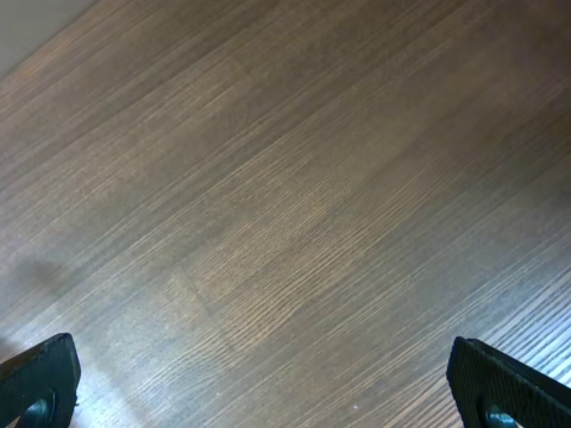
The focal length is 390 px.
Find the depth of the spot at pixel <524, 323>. Its depth is about 0.337m.
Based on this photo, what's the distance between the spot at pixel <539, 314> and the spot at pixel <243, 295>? Looks like 0.258m.
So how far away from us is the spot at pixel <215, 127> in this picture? It's 0.380m away.
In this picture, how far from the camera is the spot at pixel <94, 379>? Roughly 0.348m from the viewpoint.
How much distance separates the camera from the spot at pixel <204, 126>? About 0.381m.
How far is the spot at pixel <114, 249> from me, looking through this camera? Roughly 0.366m from the viewpoint.
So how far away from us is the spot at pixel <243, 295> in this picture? About 0.353m from the camera.
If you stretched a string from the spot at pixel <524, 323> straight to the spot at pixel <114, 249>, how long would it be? That's roughly 0.376m.
